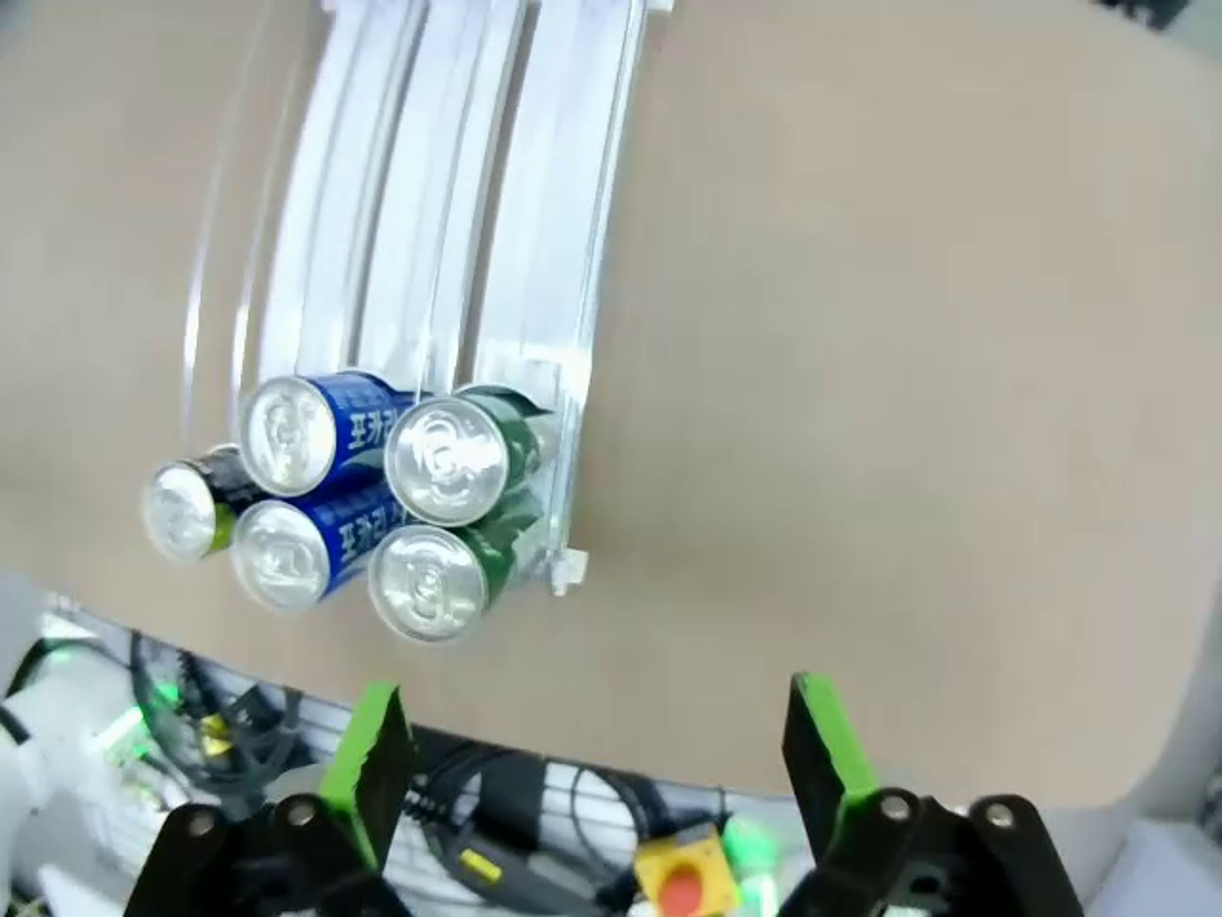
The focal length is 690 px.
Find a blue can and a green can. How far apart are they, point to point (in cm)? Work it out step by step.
Blue can: at (302, 545), depth: about 27.7 cm
Green can: at (464, 447), depth: about 26.5 cm
Gap in the image plane: about 8.6 cm
Depth gap = 27.7 - 26.5 = 1.2 cm
Straight-line distance = sqrt(gap in the image plane^2 + depth gap^2) = sqrt(8.6^2 + 1.2^2) = 8.7 cm
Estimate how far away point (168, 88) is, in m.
0.399
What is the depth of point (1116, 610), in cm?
38.3
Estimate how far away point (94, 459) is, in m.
0.445
